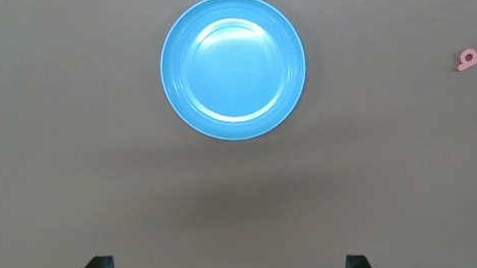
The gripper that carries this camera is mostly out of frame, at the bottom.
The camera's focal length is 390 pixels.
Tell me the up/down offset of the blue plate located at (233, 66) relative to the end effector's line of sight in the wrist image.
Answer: 97mm up.
